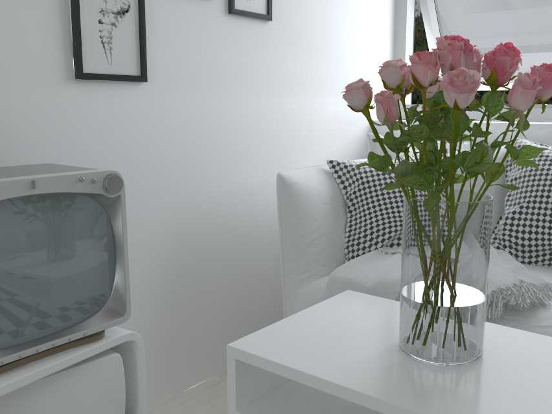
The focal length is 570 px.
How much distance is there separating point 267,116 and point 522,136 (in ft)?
3.63

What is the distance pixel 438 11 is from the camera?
2.93 metres

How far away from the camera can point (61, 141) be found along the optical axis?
157 cm

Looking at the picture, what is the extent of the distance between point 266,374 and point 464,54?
29.7 inches

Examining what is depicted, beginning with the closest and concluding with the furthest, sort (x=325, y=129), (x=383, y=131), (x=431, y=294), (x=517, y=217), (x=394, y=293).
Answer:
(x=431, y=294) → (x=394, y=293) → (x=517, y=217) → (x=325, y=129) → (x=383, y=131)

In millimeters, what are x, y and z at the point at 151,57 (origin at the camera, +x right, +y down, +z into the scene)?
(-378, -457, 1768)

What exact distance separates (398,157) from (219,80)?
1.11 metres

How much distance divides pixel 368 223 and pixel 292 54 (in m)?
0.76

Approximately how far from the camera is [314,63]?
94.5 inches

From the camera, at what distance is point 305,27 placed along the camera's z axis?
7.63 ft

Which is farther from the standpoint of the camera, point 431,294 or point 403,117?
point 403,117

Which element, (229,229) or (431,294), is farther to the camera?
(229,229)

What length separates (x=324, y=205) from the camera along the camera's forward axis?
2028 millimetres

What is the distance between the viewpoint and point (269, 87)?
7.21 ft

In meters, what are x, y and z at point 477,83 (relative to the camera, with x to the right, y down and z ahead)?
(0.29, -0.18, 0.81)

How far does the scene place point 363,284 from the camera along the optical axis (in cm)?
175

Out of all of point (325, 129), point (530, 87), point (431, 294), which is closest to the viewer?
point (530, 87)

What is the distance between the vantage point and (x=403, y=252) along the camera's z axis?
108 cm

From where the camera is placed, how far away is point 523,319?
153cm

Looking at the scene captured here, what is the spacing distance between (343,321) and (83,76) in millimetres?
960

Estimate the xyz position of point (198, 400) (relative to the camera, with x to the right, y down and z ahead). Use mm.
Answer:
(-263, 658, 1962)

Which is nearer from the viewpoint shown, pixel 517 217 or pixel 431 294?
pixel 431 294

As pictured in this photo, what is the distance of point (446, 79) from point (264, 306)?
63.9 inches
